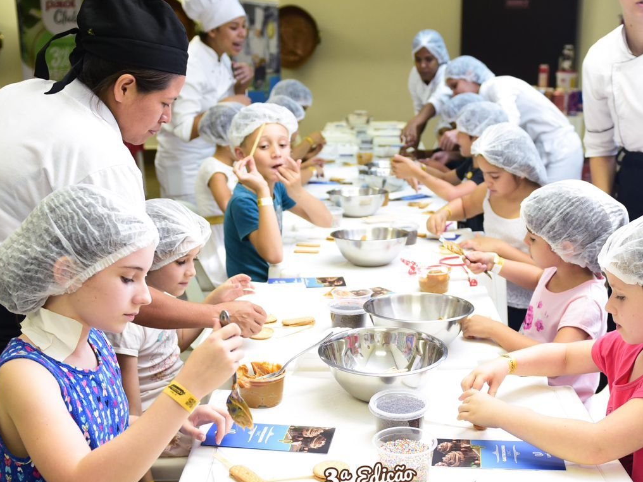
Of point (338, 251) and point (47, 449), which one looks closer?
point (47, 449)

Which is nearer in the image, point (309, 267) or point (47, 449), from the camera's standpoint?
point (47, 449)

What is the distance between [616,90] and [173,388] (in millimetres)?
2327

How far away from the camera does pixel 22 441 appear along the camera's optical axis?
1.41 meters

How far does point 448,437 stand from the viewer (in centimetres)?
155

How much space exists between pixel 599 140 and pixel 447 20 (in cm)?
707

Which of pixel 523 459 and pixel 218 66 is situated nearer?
pixel 523 459

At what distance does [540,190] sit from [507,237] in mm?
992

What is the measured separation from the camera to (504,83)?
4.50 meters

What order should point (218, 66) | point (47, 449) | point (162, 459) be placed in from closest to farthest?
point (47, 449)
point (162, 459)
point (218, 66)

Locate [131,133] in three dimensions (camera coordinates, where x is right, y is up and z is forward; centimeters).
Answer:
(-48, 27, 196)

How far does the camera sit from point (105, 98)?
1893 millimetres

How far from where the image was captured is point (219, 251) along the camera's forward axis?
12.3 ft

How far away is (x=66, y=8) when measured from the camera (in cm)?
967

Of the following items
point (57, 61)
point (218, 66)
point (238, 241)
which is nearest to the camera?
point (238, 241)

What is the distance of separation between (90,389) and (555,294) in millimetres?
1353

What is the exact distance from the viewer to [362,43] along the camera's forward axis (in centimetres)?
1004

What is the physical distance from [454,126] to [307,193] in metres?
2.25

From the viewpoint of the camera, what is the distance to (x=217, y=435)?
1588mm

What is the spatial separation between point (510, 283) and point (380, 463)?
5.97 feet

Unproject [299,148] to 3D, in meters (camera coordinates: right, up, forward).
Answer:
(-0.16, 0.65, 5.38)

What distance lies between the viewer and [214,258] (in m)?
3.73

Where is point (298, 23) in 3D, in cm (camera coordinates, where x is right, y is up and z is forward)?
(-29, 282, 980)
